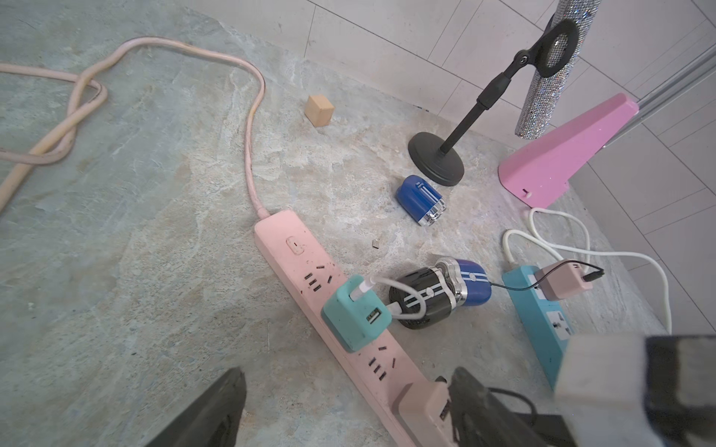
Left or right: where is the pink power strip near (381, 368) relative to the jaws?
right

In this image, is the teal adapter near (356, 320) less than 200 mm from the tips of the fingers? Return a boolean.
true

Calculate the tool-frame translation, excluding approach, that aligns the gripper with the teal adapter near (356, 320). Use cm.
0.7 right, then 5.5 down

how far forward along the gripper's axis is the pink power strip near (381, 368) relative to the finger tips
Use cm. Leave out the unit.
8.2

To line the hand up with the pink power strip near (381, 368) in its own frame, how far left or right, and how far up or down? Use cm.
2.9 right, then 10.7 down

